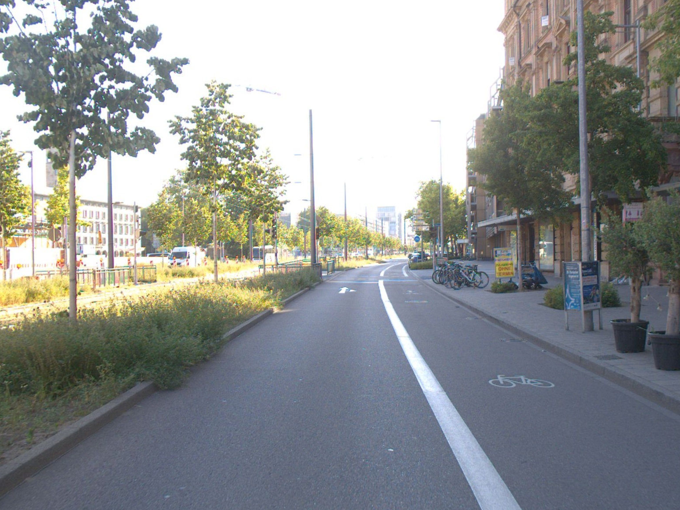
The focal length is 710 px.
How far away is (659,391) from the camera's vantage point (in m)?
7.67

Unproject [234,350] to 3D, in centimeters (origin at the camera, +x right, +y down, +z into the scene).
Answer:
(-168, 145, 1140)

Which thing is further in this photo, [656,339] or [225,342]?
[225,342]

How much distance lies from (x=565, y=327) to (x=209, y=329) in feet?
23.4

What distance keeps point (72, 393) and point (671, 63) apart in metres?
8.58

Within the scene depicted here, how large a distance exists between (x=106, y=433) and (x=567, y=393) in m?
4.95

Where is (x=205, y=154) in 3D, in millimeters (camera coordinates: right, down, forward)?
(-3643, -2585, 19385)

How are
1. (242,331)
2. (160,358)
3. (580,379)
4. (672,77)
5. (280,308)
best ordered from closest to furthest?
(160,358), (580,379), (672,77), (242,331), (280,308)

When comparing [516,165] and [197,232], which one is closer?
[516,165]

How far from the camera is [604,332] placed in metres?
12.6

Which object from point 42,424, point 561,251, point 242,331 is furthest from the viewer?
point 561,251

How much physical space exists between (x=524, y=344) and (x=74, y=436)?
8874mm

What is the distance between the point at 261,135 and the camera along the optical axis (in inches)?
775

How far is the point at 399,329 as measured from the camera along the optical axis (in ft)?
50.0

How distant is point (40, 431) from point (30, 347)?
73.0 inches

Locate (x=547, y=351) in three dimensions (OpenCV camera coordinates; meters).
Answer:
(3.45, 1.53, 11.66)

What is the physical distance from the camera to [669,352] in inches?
340

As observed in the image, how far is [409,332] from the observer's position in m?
14.4

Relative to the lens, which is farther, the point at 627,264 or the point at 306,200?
the point at 306,200

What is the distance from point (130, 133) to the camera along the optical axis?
9.34m

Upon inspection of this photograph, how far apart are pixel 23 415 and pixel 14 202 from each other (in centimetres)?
2506

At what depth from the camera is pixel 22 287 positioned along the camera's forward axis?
26.9 meters

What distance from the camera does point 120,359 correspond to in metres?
8.30
